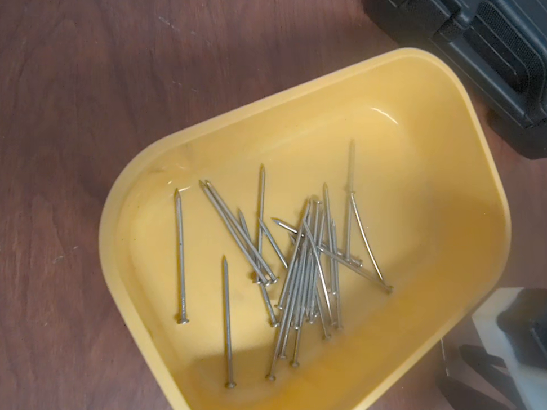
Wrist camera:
Query: How far away does the point at (383, 217) sit from the point where this was shot (millimetres)?
Result: 293mm
Query: Distance from camera to the point at (469, 119) minus distance to the point at (390, 368): what is it (millimetres)?
Result: 41mm
Query: What distance separates the point at (390, 368) from the point at (329, 265) (millimetres)?
Result: 82mm
Query: Tell me how far into the scene the point at (55, 213) sits, measured from the camera. Measure in millimetres.
Result: 230mm
